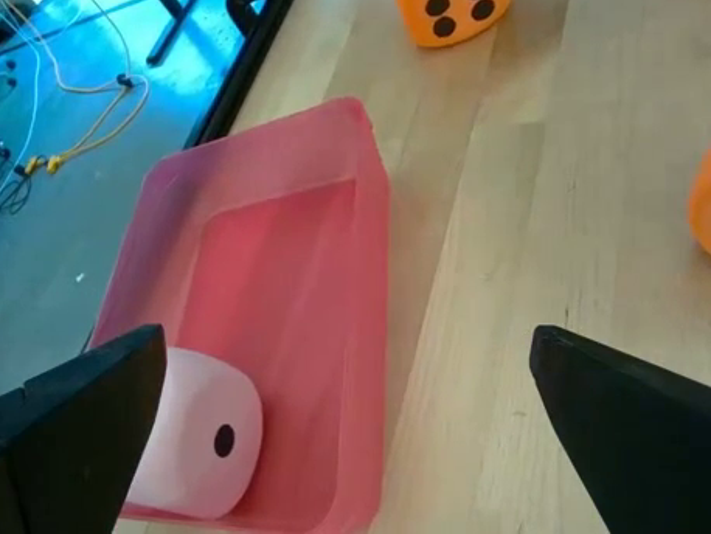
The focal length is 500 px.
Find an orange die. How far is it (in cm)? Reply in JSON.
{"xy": [452, 5], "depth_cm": 37.6}
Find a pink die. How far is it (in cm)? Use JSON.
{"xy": [204, 446], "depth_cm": 25.8}
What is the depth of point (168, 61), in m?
2.641
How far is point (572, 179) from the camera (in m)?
0.303
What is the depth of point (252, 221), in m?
0.421
